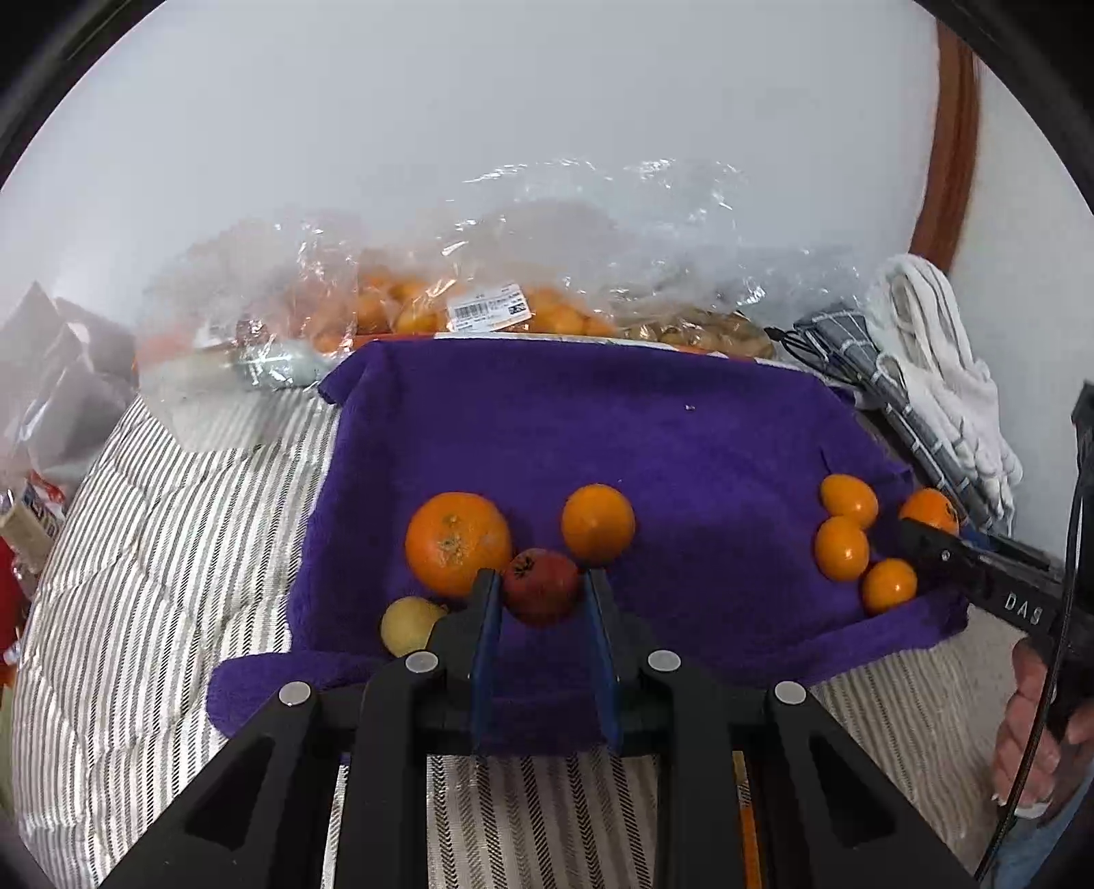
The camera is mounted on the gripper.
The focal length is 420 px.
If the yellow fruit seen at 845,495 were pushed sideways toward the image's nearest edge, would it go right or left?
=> right
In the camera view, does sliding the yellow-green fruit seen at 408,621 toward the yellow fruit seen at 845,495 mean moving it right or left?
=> right
